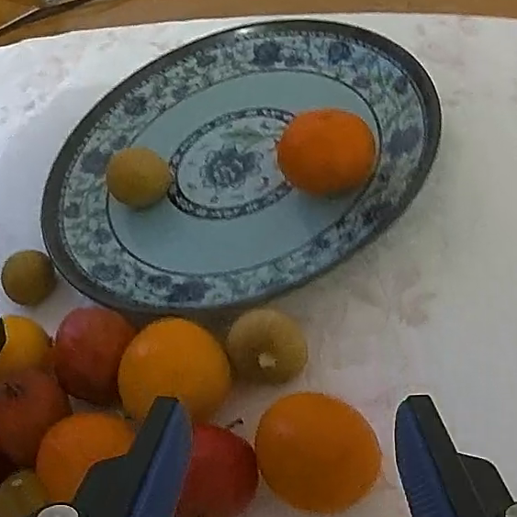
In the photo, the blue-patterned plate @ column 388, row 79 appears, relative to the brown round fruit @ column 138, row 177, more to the right.
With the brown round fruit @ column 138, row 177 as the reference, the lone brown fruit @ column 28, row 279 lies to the left in the picture.
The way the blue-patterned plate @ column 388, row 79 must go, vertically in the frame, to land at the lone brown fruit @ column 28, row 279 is down.
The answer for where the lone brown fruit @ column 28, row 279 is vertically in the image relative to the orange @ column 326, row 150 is down.
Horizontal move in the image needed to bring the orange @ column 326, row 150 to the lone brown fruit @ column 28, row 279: left.
